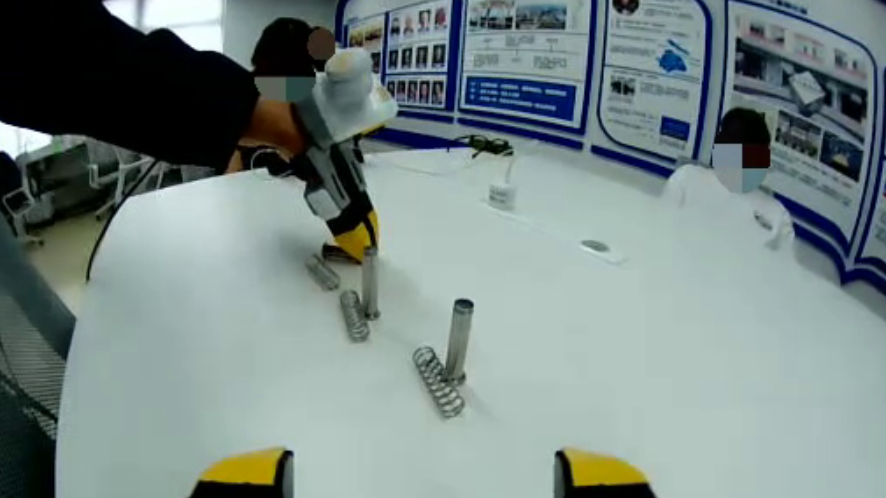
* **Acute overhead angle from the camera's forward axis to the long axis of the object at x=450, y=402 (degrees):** 24°
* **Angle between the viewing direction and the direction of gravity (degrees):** 67°
